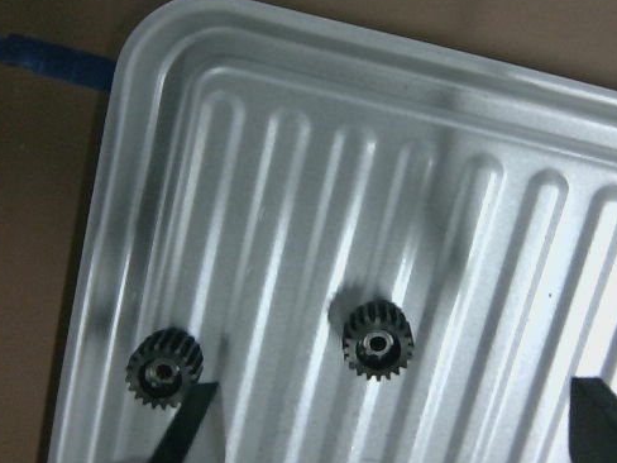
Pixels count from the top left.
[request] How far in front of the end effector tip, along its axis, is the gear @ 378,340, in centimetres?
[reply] 2.0
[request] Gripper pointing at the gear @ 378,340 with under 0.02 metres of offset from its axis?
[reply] Yes.
